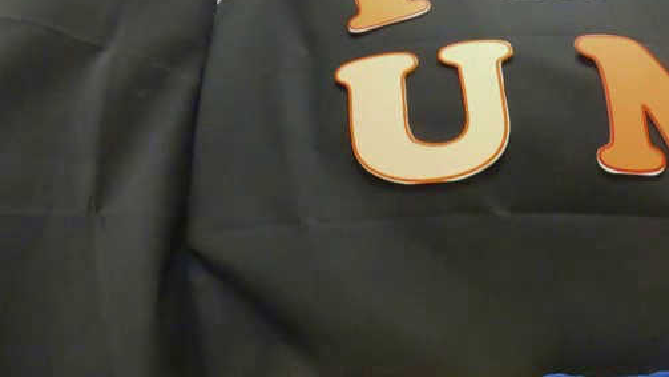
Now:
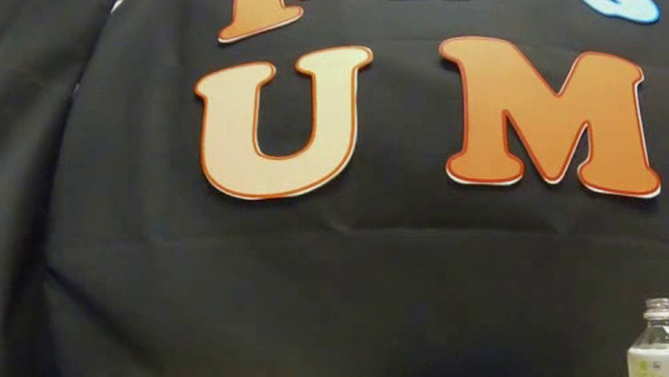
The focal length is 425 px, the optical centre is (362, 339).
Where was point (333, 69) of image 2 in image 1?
[477, 61]
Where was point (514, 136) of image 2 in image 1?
[654, 129]
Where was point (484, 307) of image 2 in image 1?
[635, 290]
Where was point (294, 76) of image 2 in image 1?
[437, 66]
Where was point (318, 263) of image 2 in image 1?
[481, 245]
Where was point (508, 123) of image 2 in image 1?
[648, 116]
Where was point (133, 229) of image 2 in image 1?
[286, 211]
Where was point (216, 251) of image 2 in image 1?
[376, 233]
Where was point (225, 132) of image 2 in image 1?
[374, 119]
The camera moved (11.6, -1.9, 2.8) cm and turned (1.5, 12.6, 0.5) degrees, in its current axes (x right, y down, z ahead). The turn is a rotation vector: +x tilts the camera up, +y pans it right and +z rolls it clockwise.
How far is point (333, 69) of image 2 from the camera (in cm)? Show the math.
In image 1: (477, 61)
Lens distortion: too large to triangulate
Depth by eye ≈ 61.6 cm
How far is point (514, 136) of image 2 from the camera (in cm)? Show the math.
In image 1: (654, 129)
Lens distortion: too large to triangulate
Depth by eye ≈ 59.5 cm
